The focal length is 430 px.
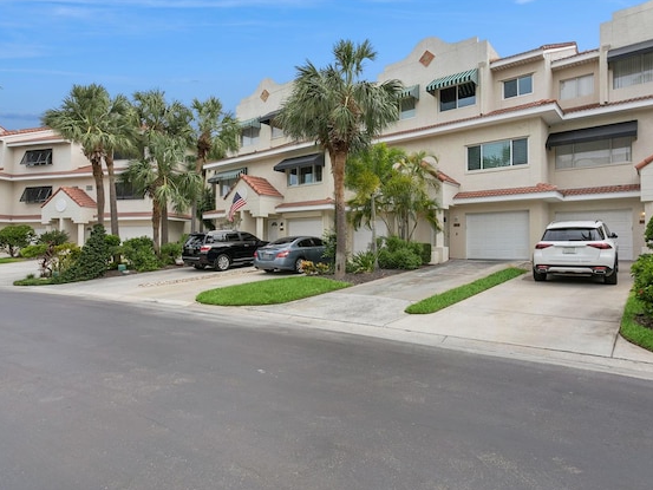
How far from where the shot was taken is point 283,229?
26.5 m

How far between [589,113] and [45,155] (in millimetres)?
40280

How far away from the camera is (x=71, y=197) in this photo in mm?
31778

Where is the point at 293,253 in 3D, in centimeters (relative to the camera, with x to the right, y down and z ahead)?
(-133, 34, 1700)

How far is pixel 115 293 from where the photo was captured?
45.9 ft

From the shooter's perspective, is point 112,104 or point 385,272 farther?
point 112,104

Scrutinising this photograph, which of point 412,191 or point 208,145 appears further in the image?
point 208,145

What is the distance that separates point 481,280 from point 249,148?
73.2ft

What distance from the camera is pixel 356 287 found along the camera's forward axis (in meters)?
13.4

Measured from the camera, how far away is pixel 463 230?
20.9m

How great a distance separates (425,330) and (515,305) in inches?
121

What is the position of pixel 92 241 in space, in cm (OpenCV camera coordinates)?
(-1024, -15, 1838)

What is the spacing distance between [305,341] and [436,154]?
16963 mm

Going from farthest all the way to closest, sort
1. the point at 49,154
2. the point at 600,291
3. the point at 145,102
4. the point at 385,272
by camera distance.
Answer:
the point at 49,154 > the point at 145,102 > the point at 385,272 > the point at 600,291

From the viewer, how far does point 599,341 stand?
6976 millimetres

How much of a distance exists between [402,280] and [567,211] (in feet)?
32.4

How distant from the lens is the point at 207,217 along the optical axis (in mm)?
29721

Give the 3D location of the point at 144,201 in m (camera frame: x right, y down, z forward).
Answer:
(-14.59, -3.49, 33.80)

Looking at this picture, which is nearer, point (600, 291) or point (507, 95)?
point (600, 291)

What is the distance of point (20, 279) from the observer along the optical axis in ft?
61.2

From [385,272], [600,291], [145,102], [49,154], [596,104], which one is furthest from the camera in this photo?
[49,154]

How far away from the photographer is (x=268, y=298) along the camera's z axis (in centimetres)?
1119

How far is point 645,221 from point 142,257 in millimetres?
21585
